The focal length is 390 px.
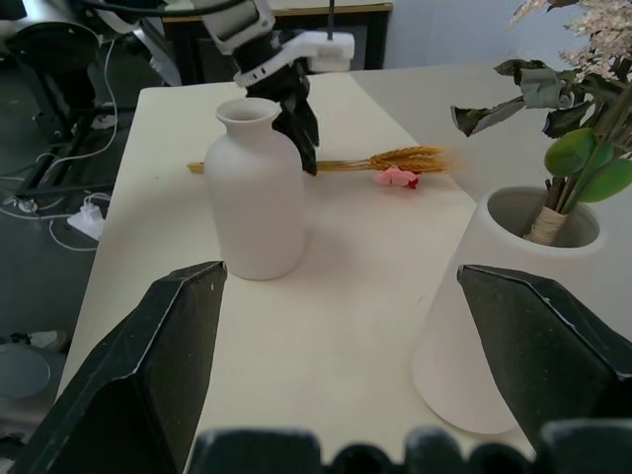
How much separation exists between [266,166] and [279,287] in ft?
0.369

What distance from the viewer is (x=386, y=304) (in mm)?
323

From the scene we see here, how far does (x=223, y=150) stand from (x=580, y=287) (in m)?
0.227

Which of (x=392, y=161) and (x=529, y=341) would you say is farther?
(x=392, y=161)

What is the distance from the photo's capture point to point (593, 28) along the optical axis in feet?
0.483

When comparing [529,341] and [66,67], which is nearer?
[529,341]

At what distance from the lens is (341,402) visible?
0.258m

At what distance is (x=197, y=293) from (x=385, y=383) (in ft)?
0.723

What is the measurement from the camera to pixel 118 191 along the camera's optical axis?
464 millimetres

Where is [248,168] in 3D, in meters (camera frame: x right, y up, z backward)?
(-0.044, 0.048, -0.274)

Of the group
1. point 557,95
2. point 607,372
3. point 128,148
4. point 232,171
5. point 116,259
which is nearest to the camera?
point 607,372

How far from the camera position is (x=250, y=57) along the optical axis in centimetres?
36.3

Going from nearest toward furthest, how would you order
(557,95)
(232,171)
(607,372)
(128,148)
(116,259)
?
(607,372), (557,95), (232,171), (116,259), (128,148)

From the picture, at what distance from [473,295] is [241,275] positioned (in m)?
0.267

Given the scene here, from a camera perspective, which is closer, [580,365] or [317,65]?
[580,365]

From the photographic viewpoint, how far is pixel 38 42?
1.150ft

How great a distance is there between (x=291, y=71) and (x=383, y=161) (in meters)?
0.155

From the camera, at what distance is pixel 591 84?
149mm

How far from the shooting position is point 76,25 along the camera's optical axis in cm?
35.0

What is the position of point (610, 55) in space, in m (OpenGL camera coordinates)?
(0.112, 0.067, -0.144)

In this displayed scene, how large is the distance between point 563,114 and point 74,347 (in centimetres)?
34.7

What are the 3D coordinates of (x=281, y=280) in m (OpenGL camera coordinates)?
(-0.026, -0.039, -0.345)

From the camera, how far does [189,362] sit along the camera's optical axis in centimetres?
7.3
